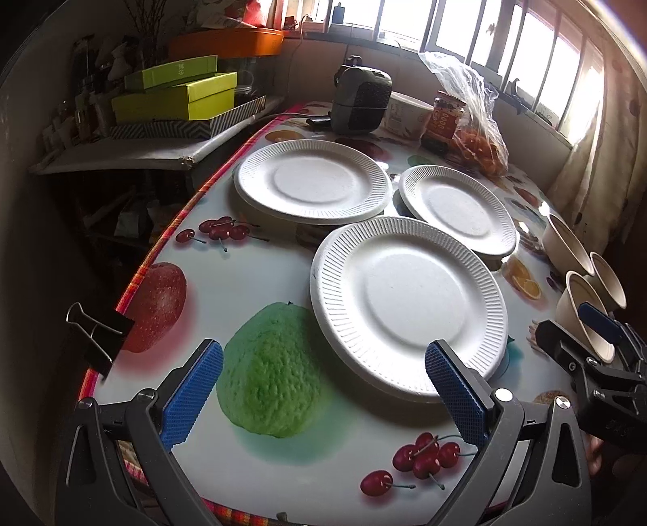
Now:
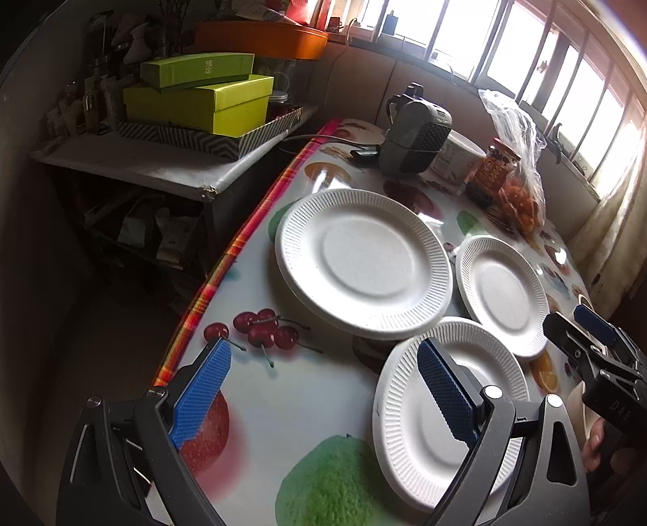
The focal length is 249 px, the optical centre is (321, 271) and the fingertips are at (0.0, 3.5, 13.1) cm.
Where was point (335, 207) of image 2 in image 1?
[286, 152]
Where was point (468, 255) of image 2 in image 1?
[413, 177]
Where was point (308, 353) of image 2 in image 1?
[256, 241]
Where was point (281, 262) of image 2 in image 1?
[238, 186]
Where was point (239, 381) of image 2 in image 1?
[198, 263]
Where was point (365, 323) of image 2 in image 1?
[307, 215]
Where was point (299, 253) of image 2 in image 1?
[253, 180]
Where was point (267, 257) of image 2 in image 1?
[229, 188]
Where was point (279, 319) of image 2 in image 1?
[234, 222]
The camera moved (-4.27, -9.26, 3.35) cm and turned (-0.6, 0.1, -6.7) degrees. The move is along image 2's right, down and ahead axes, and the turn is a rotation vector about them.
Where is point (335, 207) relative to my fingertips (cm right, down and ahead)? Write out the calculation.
In image 1: (286, 152)
Lens distortion: too large to triangulate
Depth ≈ 26.0 cm
Right of the camera ≈ 1.5 cm
Down from the camera ≈ -6.9 cm
From the fingertips = (right, down, depth) - fingertips = (1.5, -6.9, 26.0) - (0.0, 3.5, 13.1) = (1.5, -10.4, 12.9) cm
Would the fingertips close on that exact spot? no
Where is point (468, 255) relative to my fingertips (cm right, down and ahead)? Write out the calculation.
In image 1: (413, 177)
Lens distortion: too large to triangulate
Depth ≈ 26.5 cm
Right of the camera ≈ 17.9 cm
Down from the camera ≈ -2.0 cm
From the fingertips = (right, down, depth) - fingertips = (17.9, -2.0, 26.5) - (0.0, 3.5, 13.1) = (17.9, -5.5, 13.4) cm
Would the fingertips close on that exact spot? no
